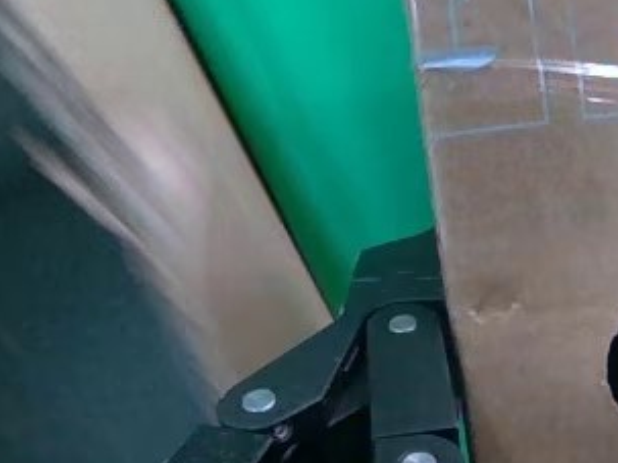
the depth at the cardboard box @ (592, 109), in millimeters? The cardboard box @ (592, 109) is at a depth of 116 mm.
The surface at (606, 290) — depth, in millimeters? In camera coordinates, the surface at (606, 290) has a depth of 119 mm.
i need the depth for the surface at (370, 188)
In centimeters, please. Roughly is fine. Along the camera's viewing axis, the surface at (370, 188) is 41 cm out.
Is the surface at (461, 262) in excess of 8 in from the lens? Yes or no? No.
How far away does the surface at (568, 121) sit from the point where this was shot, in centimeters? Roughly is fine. The camera is separated from the surface at (568, 121) by 12 cm.
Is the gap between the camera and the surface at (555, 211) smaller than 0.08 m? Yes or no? No.
